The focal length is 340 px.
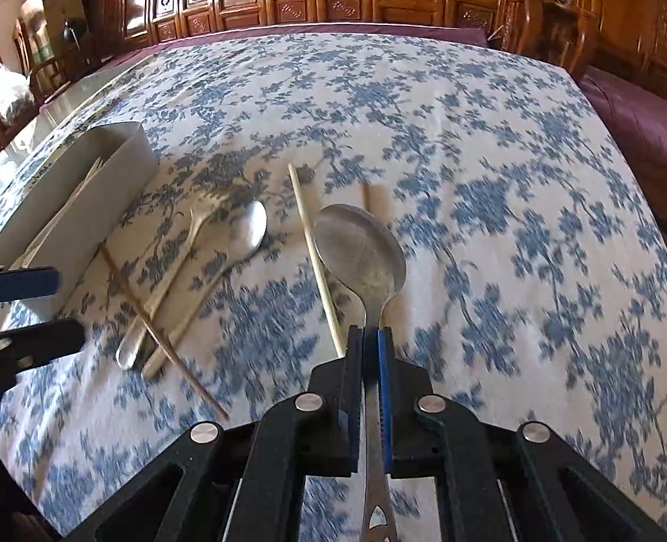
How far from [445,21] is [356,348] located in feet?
4.16

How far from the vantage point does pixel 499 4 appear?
75.8 centimetres

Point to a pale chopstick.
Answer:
(316, 258)

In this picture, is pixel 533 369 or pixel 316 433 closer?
pixel 316 433

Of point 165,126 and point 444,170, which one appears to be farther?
point 165,126

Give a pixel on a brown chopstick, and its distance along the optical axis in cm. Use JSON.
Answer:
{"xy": [160, 339], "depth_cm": 19.8}

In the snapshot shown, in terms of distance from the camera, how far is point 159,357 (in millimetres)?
191

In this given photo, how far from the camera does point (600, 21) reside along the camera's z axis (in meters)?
0.64

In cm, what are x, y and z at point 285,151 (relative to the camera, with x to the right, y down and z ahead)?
(-4.7, -11.2, 30.1)

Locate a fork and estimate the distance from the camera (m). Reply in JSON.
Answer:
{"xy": [197, 220], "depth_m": 0.257}

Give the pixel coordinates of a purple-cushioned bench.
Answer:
(659,133)

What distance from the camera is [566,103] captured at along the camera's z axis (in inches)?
13.82

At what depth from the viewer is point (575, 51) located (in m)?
0.46

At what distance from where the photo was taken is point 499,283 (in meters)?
0.20

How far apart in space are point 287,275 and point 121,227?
7.10 inches

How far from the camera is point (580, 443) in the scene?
0.434ft

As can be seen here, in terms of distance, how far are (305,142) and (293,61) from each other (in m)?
0.26

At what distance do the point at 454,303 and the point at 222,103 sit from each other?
377mm

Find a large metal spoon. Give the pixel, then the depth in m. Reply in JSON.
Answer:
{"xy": [365, 258], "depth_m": 0.143}

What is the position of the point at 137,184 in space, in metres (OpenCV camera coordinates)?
(-0.199, -0.082, 0.286)

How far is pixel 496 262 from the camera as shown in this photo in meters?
0.21

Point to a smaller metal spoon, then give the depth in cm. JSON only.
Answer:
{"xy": [251, 226], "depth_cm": 24.6}
